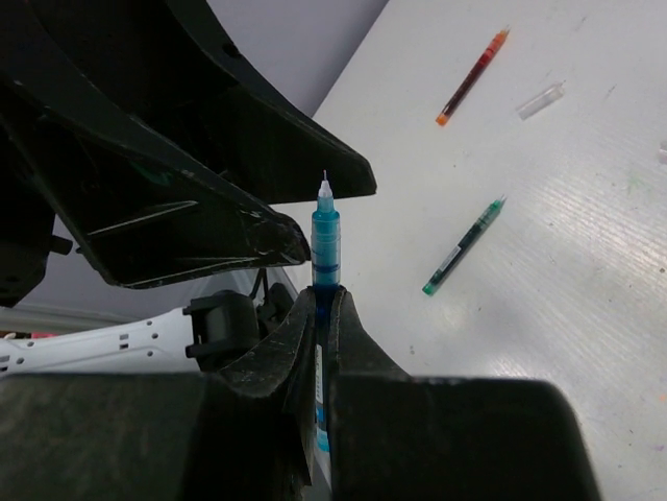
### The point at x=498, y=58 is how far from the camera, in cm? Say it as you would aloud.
forty-four centimetres

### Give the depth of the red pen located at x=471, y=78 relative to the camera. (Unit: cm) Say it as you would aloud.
forty-five centimetres

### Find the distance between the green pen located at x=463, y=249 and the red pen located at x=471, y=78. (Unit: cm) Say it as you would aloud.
twenty centimetres

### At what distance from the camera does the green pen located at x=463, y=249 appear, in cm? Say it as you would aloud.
forty-one centimetres

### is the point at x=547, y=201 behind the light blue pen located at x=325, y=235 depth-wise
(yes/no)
yes

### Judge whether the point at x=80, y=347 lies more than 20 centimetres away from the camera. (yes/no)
yes

